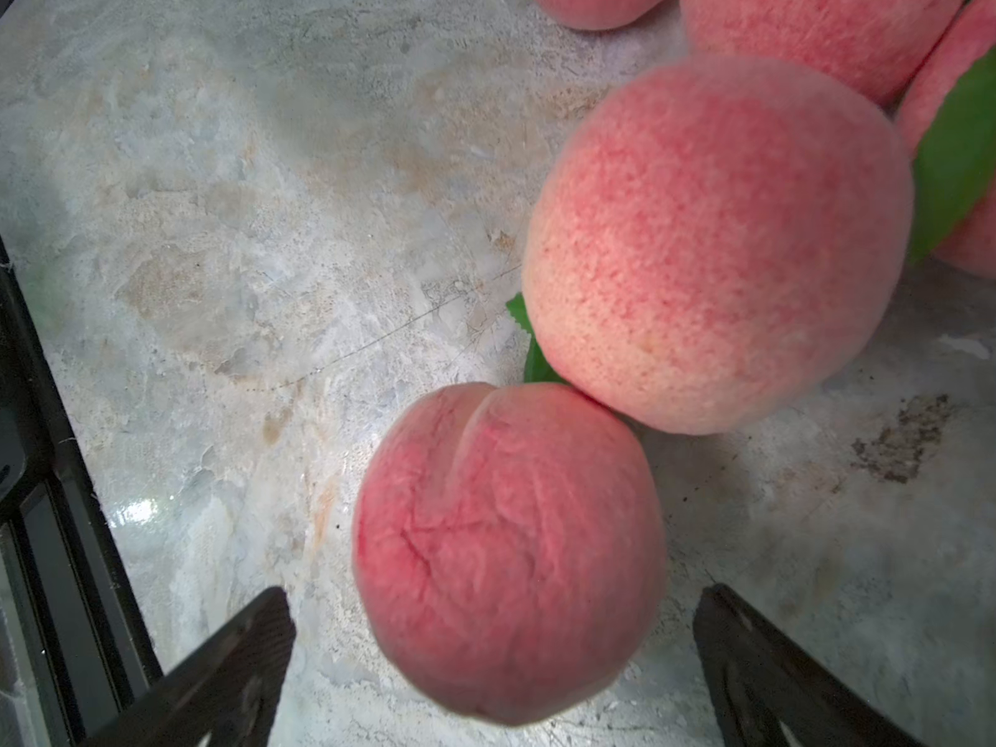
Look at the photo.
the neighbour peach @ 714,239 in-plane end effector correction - 4cm right; 8cm up
